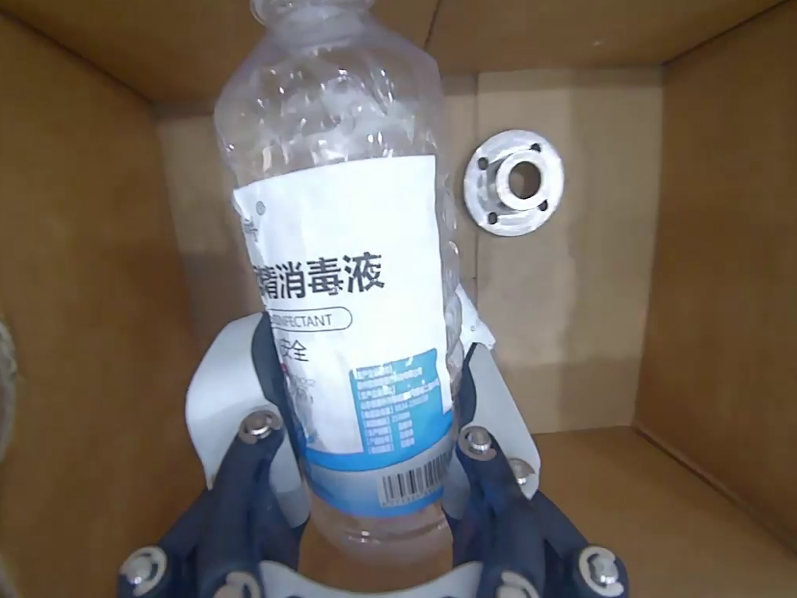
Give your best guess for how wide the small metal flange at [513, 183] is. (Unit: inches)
Around 2.3 in.
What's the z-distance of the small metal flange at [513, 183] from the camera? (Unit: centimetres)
Around 21.3 cm.
